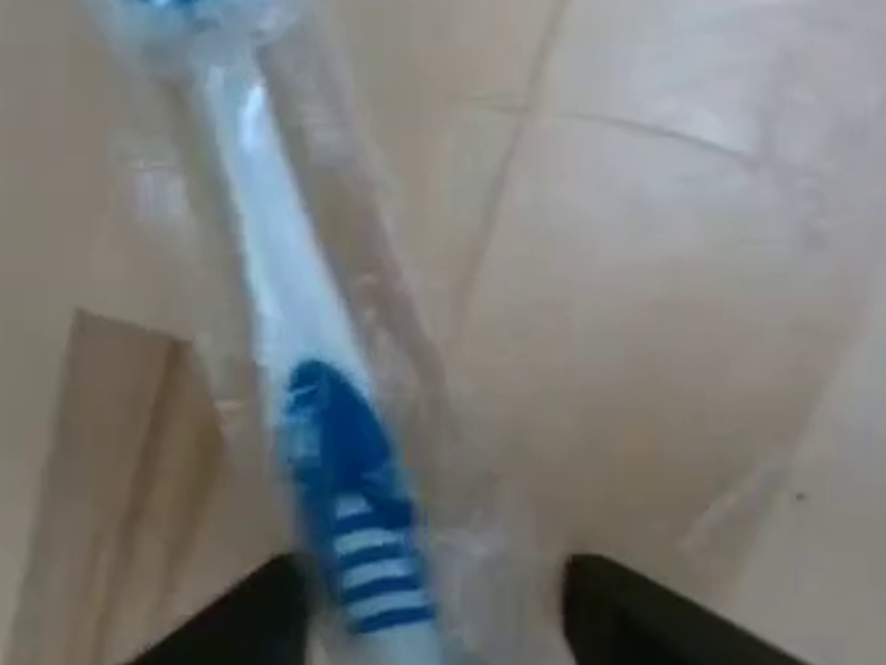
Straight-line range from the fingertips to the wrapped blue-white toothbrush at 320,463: 25 mm.
